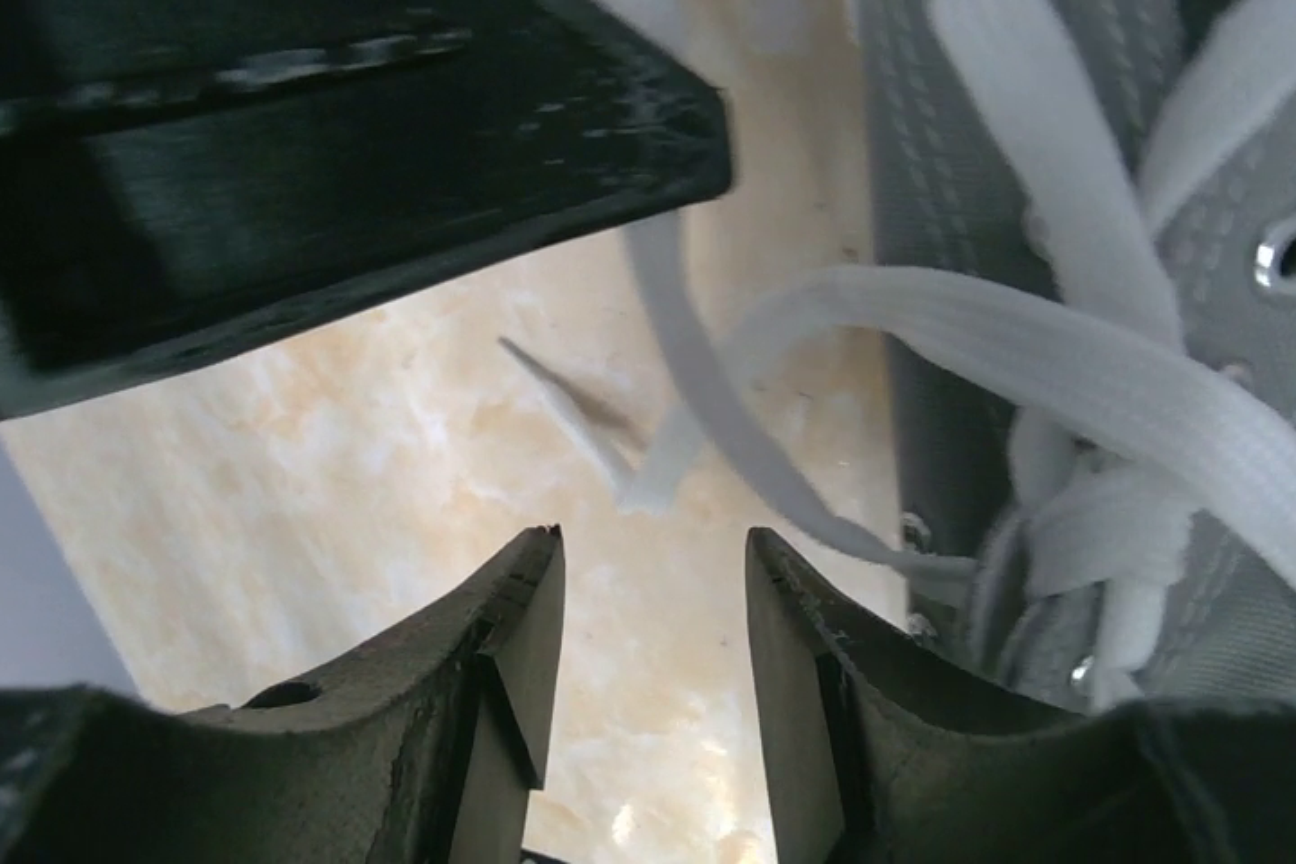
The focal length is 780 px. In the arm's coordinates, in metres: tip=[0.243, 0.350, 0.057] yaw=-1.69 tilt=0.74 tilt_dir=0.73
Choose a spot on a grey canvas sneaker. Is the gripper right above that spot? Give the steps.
Grey canvas sneaker: pixel (1154, 157)
Going straight down, the gripper lands at: (753, 467)
Error right in the image ≈ 0.069 m
Error up in the image ≈ 0.074 m
Image right, in the arm's axes = (cos(yaw), sin(yaw)) = (cos(-1.69), sin(-1.69)) = (-0.119, -0.993)
Image up, in the arm's axes = (-sin(yaw), cos(yaw)) = (0.993, -0.119)
Move = error right × image right + error up × image up = 0.069 × (-0.119, -0.993) + 0.074 × (0.993, -0.119) = (0.065, -0.077) m
Goal = tip + move = (0.243, 0.350) + (0.065, -0.077) = (0.308, 0.273) m
Length of the move = √(0.065² + (-0.077)²) = 0.101 m
Lined up (within 0.02 m)? 0.101 ≥ 0.02, so no
